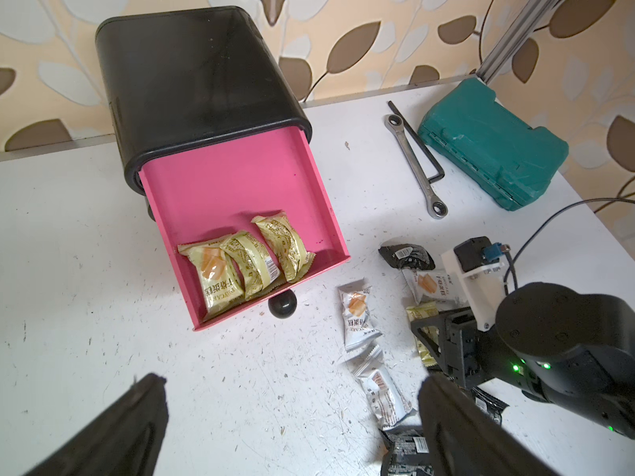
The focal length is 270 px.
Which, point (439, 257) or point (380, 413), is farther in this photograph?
point (439, 257)

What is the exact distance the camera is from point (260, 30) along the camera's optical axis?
42.1cm

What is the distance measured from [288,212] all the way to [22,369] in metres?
0.355

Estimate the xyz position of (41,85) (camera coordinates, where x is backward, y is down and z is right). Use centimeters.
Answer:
(-34.6, -20.5, -39.7)

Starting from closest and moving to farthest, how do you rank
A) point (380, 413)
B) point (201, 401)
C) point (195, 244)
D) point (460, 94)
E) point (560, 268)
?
1. point (195, 244)
2. point (201, 401)
3. point (380, 413)
4. point (560, 268)
5. point (460, 94)

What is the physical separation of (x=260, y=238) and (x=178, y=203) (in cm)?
9.5

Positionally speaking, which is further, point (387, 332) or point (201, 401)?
point (387, 332)

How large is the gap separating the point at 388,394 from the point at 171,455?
0.858 ft

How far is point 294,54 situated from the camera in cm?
47.7

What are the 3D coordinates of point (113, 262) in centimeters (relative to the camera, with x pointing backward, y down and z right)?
(-34.7, 3.3, -28.6)

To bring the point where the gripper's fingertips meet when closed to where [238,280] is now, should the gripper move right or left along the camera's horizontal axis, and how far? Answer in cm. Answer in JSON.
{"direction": "left", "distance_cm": 7.7}

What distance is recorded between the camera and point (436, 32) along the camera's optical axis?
0.573m

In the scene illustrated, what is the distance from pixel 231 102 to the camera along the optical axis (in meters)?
0.268

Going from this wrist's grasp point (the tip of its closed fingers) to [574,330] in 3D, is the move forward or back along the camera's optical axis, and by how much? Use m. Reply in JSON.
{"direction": "forward", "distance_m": 0.099}

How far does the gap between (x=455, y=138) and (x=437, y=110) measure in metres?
0.062

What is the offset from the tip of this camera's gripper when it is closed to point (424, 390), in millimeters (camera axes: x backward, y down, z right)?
(-6, 2, 47)

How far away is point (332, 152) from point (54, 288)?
46.7 cm

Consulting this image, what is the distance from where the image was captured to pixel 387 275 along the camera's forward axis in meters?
0.431

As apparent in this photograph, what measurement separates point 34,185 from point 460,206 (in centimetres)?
70.6

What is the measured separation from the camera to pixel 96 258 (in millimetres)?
345

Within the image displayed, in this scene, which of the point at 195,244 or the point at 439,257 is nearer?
the point at 195,244

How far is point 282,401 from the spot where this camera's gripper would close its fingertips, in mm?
277

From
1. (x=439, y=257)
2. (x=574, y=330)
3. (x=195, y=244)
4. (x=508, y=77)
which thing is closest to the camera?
(x=574, y=330)

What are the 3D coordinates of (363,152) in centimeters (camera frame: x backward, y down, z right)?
(-52.2, -15.4, 8.5)

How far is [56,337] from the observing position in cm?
30.0

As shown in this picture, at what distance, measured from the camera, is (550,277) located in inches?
19.41

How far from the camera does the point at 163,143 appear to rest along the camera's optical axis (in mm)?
234
